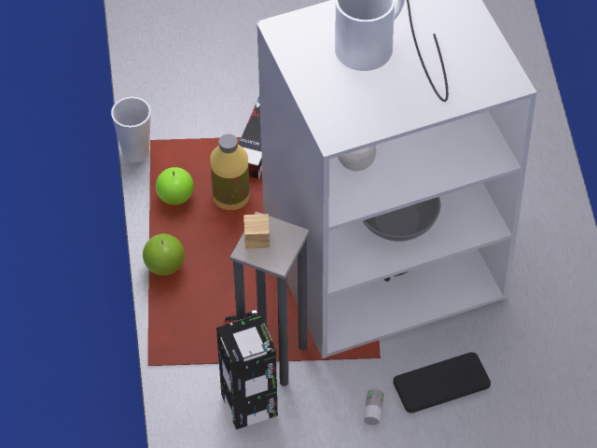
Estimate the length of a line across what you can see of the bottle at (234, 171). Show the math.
Real span ~ 6.0 cm
Edges: (211, 173), (248, 170)
Apparent span = sqrt((248 - 211)**2 + (173 - 170)**2) = 37 px
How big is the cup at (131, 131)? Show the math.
Real span ~ 11.2 cm
Edges: (131, 97), (131, 161)
Apparent span = 161 - 97 = 64 px
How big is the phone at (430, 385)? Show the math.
Real span ~ 14.1 cm
Edges: (399, 396), (483, 368)
Apparent span = sqrt((483 - 399)**2 + (396 - 368)**2) = 89 px
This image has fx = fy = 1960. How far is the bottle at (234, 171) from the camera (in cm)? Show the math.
Distance from the camera = focal length * real span / apparent span = 1960 * 6.0 / 37 = 317.8 cm
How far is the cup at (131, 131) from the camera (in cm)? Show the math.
Distance from the camera = focal length * real span / apparent span = 1960 * 11.2 / 64 = 343.0 cm
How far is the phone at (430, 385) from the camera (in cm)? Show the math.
Distance from the camera = focal length * real span / apparent span = 1960 * 14.1 / 89 = 310.5 cm
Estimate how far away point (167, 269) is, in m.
3.128
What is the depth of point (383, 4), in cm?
274.3
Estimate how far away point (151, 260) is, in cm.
312.5
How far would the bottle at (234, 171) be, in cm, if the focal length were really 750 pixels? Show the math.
Distance from the camera = focal length * real span / apparent span = 750 * 6.0 / 37 = 121.6 cm
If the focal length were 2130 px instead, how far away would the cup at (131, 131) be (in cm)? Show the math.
Distance from the camera = focal length * real span / apparent span = 2130 * 11.2 / 64 = 372.8 cm
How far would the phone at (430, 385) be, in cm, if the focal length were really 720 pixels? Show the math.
Distance from the camera = focal length * real span / apparent span = 720 * 14.1 / 89 = 114.1 cm
